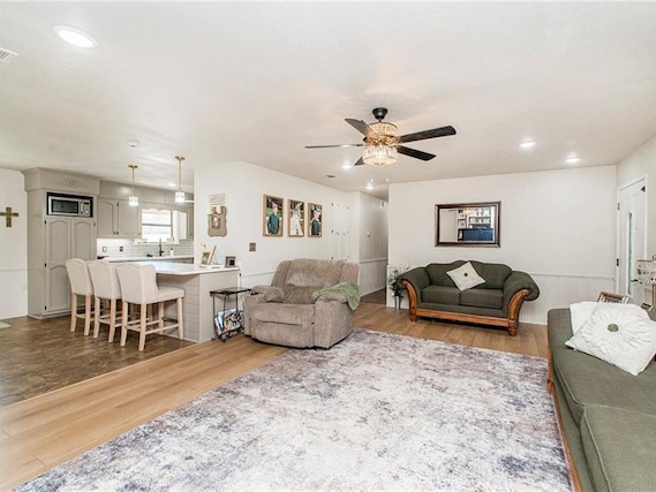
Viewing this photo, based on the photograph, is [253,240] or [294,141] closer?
[294,141]

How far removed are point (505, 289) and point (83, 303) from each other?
23.6 ft

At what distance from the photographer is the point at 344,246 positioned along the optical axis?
24.4 ft

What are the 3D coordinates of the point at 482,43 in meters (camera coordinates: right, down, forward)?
(0.89, -1.16, 1.82)

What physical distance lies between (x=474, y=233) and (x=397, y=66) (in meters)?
4.30

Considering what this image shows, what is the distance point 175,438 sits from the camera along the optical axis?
2165mm

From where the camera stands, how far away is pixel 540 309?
5209 mm

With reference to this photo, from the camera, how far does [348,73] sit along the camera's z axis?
2192 millimetres

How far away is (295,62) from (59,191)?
5.62 m

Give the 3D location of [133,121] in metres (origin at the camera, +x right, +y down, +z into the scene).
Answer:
(-1.90, -1.22, 3.25)

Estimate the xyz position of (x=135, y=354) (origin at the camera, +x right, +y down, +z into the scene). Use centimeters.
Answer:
(-218, 123, 378)

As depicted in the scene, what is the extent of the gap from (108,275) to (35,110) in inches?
76.5

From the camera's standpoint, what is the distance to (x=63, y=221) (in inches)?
227

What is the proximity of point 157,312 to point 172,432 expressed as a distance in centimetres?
311

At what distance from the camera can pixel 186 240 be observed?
8.20 m

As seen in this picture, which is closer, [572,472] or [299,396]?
[572,472]

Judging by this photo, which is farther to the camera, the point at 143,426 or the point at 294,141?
the point at 294,141

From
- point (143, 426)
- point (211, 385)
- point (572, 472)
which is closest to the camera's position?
point (572, 472)

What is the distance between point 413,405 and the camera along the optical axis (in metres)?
2.56

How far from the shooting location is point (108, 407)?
2610 mm

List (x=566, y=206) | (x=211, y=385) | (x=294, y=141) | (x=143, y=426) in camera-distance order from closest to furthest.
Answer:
(x=143, y=426) → (x=211, y=385) → (x=294, y=141) → (x=566, y=206)

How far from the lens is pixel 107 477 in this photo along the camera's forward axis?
5.97ft

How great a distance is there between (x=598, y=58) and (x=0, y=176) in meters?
7.83
